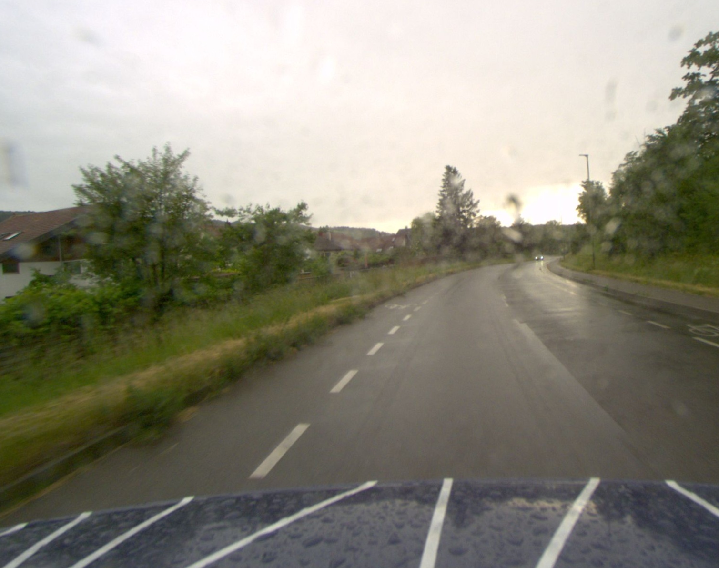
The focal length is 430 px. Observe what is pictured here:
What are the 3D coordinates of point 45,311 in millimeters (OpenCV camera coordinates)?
(-6955, 586, 11810)

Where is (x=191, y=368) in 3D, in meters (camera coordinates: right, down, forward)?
(-2.17, 1.14, 6.64)

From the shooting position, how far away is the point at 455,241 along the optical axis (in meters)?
65.1

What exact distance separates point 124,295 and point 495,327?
11108 millimetres

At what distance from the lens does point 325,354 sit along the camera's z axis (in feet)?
27.2

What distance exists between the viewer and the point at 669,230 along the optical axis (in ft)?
60.7

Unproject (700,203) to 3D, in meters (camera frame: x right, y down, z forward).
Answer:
(14.59, -3.40, 15.83)

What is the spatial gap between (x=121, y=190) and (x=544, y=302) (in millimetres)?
13644

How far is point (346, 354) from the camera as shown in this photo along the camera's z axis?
26.3ft

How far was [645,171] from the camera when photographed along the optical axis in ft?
84.2

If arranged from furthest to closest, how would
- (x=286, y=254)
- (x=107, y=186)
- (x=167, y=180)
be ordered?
(x=286, y=254)
(x=167, y=180)
(x=107, y=186)

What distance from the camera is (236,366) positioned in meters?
6.45

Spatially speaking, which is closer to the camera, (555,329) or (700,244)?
(555,329)

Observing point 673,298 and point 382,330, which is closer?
point 382,330

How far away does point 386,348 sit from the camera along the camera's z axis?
8.34m

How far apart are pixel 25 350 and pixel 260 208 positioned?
26.6 ft

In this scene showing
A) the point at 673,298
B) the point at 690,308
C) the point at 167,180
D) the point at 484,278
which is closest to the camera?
the point at 690,308

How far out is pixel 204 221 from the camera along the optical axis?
683 inches

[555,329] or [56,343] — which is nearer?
[555,329]

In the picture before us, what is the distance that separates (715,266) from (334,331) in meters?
13.6

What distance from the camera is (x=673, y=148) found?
24.4m

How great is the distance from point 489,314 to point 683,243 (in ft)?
42.5

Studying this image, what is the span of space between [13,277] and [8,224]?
449 inches
